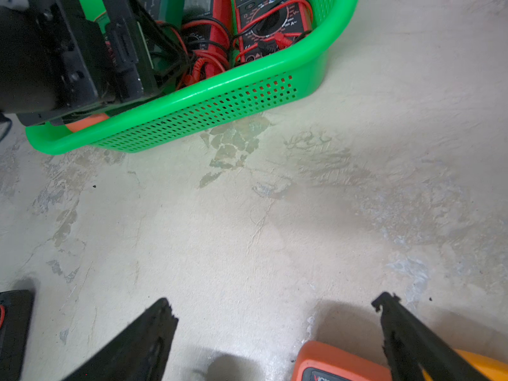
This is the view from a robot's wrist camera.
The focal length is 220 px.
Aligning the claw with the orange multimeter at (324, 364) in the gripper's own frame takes 3.5cm right and 8.5cm down.
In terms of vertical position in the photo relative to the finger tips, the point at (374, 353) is further down.
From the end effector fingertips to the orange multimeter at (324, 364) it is 9.5cm.
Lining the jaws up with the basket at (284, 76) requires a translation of 0.7cm right and 8.7cm up.
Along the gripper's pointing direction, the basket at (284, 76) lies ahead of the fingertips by 16.7cm.
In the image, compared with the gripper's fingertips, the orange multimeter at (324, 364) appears lower.
